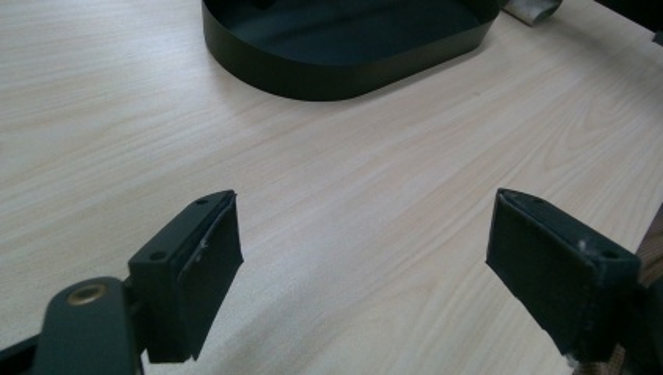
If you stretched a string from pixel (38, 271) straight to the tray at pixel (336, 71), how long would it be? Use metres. 0.18 m
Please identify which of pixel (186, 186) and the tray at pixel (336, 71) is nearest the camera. pixel (186, 186)
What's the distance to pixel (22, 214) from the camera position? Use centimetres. 15 cm
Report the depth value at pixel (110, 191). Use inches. 6 in
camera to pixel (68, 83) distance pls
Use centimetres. 20 cm
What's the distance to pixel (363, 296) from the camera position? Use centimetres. 16 cm
